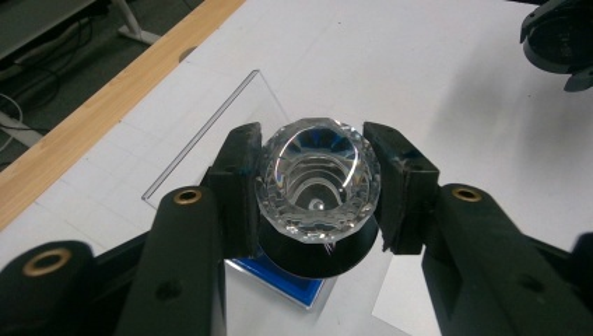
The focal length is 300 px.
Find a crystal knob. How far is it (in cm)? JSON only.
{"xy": [318, 179], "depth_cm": 9.9}
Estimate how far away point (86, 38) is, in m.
1.680
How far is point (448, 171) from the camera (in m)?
0.291
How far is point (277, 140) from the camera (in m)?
0.099
